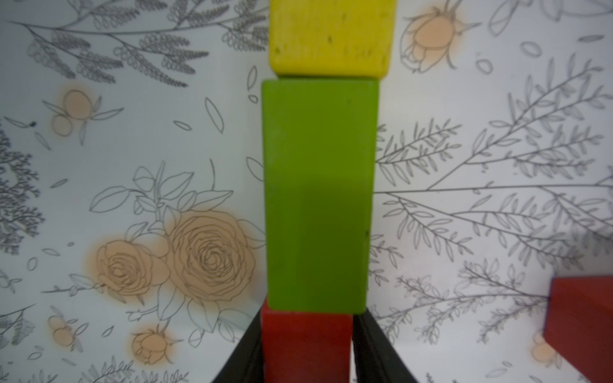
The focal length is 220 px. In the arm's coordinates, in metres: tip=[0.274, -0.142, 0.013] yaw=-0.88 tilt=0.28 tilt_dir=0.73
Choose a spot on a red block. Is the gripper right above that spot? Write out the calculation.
Red block: pixel (305, 339)
Spot straight below the gripper: (309, 311)
Error right in the image: about -0.001 m
Error up in the image: about 0.007 m (measured in the arm's xy plane; from this camera angle, the point appears below the landing spot)
Image right, in the arm's axes = (cos(yaw), sin(yaw)) = (cos(-0.88), sin(-0.88)) = (0.637, -0.771)
Image up, in the arm's axes = (-sin(yaw), cos(yaw)) = (0.771, 0.637)
Move = error right * image right + error up * image up = -0.001 * (0.637, -0.771) + 0.007 * (0.771, 0.637) = (0.005, 0.005) m
Goal = tip + move = (0.274, -0.142) + (0.005, 0.005) = (0.279, -0.137) m
Length of the move = sqrt(0.005^2 + 0.005^2) = 0.007 m
Lined up (within 0.02 m)? 0.007 < 0.02, so yes
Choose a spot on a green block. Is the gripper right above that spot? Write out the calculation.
Green block: pixel (320, 113)
Spot straight below the gripper: (309, 311)
Error right in the image: about 0.004 m
Error up in the image: about 0.075 m
Image right, in the arm's axes = (cos(yaw), sin(yaw)) = (cos(-0.88), sin(-0.88)) = (0.637, -0.771)
Image up, in the arm's axes = (-sin(yaw), cos(yaw)) = (0.771, 0.637)
Move = error right * image right + error up * image up = 0.004 * (0.637, -0.771) + 0.075 * (0.771, 0.637) = (0.060, 0.045) m
Goal = tip + move = (0.274, -0.142) + (0.060, 0.045) = (0.334, -0.097) m
Length of the move = sqrt(0.060^2 + 0.045^2) = 0.075 m
Lined up (within 0.02 m)? 0.075 >= 0.02, so no
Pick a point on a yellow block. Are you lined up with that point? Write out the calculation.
Yellow block: pixel (330, 37)
Spot straight below the gripper: (309, 311)
Error right in the image: about 0.006 m
Error up in the image: about 0.091 m
Image right, in the arm's axes = (cos(yaw), sin(yaw)) = (cos(-0.88), sin(-0.88)) = (0.637, -0.771)
Image up, in the arm's axes = (-sin(yaw), cos(yaw)) = (0.771, 0.637)
Move = error right * image right + error up * image up = 0.006 * (0.637, -0.771) + 0.091 * (0.771, 0.637) = (0.074, 0.053) m
Goal = tip + move = (0.274, -0.142) + (0.074, 0.053) = (0.348, -0.089) m
Length of the move = sqrt(0.074^2 + 0.053^2) = 0.091 m
Lined up (within 0.02 m)? 0.091 >= 0.02, so no
